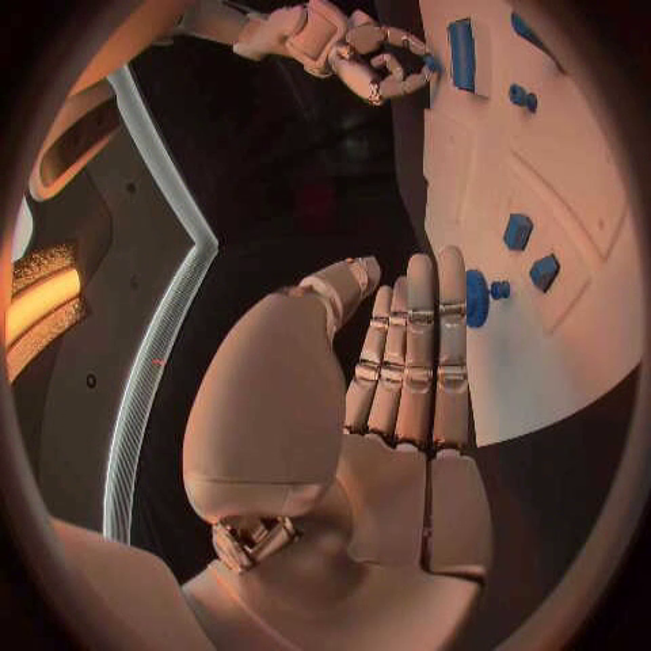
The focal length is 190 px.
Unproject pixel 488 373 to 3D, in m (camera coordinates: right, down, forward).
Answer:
(0.193, 0.047, 0.168)

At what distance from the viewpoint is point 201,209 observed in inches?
47.43

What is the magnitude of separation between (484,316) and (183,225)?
1754 millimetres

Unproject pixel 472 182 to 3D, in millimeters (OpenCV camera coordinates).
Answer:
(170, -134, 151)

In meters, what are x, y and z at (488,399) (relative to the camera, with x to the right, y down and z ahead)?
(0.195, 0.073, 0.165)

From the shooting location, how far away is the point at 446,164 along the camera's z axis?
199 mm

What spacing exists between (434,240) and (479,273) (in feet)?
0.591

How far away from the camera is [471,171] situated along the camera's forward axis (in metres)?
0.148

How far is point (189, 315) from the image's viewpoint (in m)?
1.098

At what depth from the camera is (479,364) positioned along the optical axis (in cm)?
19.1

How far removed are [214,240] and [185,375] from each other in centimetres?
89.3

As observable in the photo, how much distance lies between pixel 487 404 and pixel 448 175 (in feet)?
0.854

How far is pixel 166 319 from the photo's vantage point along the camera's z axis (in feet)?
3.273

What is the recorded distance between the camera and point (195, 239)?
1183 millimetres

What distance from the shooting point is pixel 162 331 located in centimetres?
97.3

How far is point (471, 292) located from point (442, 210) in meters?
0.145

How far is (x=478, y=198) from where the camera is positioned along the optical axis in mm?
149
